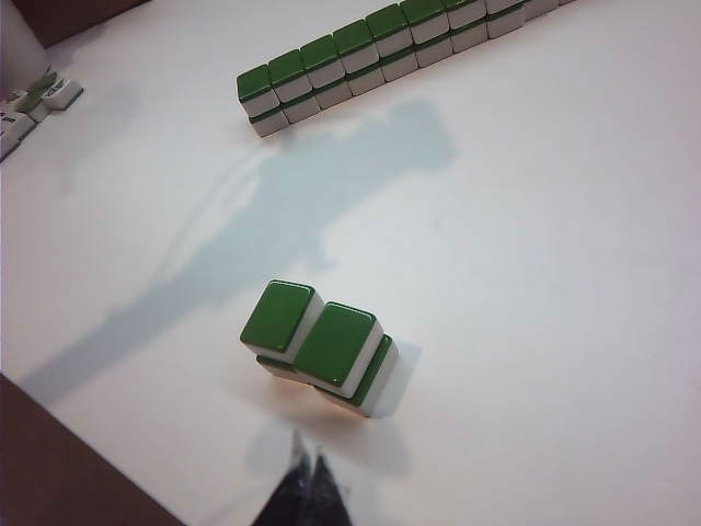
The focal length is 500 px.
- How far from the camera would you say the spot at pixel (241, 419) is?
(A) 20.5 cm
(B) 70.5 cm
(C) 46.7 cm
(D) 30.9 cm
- D
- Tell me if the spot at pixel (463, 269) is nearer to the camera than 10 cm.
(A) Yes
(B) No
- B
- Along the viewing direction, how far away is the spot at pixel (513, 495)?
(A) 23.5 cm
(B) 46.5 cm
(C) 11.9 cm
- A
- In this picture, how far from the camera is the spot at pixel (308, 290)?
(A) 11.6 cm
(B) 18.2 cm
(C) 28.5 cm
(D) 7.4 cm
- C
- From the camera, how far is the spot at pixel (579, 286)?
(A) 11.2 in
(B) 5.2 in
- A
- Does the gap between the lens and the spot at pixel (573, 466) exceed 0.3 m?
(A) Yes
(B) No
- B
